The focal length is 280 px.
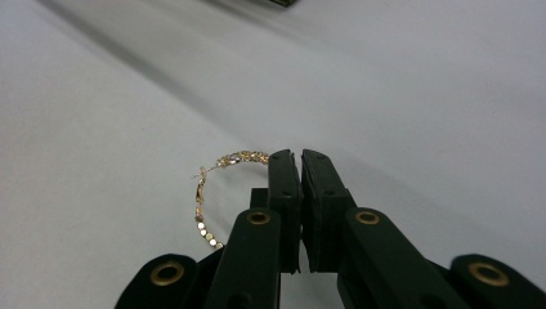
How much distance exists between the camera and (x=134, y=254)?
0.387ft

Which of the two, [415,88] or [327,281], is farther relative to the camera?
[415,88]

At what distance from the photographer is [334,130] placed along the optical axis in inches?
5.28

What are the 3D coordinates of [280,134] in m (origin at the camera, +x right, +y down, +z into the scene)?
(0.004, -0.010, 0.137)

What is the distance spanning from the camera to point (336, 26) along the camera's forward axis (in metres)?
0.167

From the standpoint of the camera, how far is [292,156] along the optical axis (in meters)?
0.099

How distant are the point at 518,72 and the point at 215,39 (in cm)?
16.4

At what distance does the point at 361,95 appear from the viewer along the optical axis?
142 mm

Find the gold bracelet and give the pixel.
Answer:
(214,193)

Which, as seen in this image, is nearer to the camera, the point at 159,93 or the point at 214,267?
the point at 214,267

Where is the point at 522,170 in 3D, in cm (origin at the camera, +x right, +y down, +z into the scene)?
(10.3, 0.7, 11.5)

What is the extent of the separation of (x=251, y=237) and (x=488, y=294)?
0.045 metres

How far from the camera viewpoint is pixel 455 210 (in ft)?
0.363

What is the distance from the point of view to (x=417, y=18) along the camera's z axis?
162 millimetres

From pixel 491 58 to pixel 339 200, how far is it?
133 millimetres

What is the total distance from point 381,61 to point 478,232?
9.4cm

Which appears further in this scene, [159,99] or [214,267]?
[159,99]

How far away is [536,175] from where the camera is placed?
113 mm
